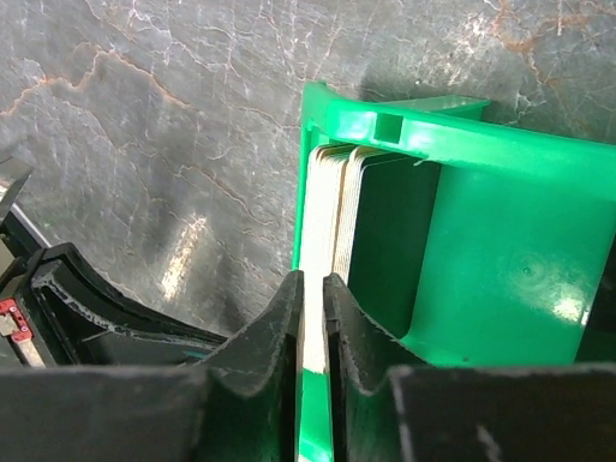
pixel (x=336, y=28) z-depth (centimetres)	19.8
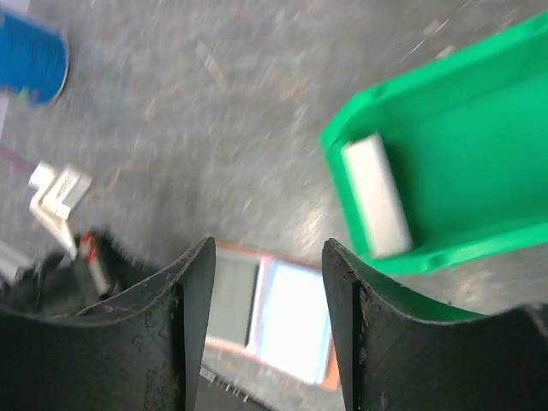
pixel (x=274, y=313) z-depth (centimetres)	32.4
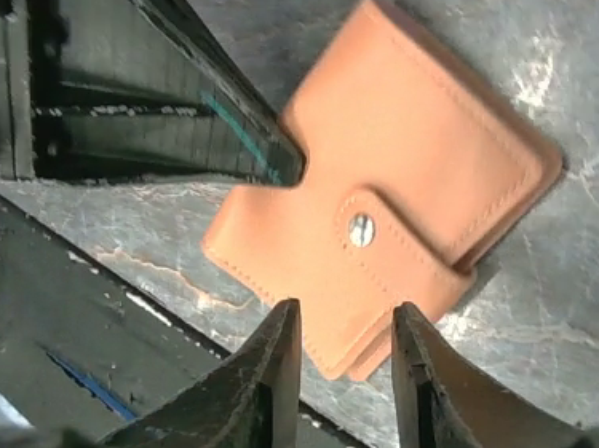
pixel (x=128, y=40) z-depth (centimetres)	17.7
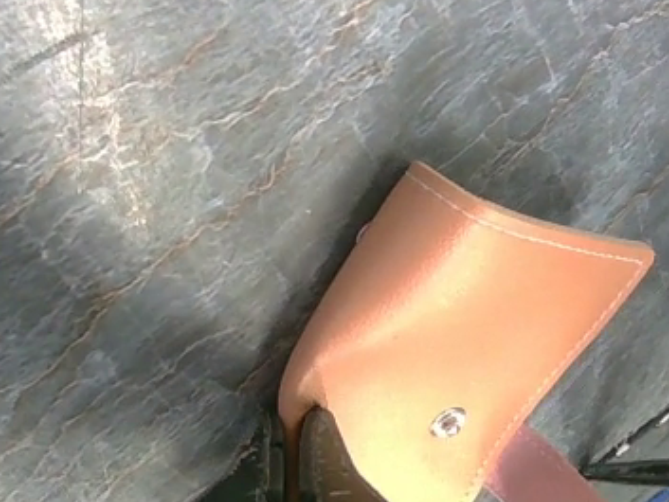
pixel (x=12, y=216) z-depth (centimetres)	9.9
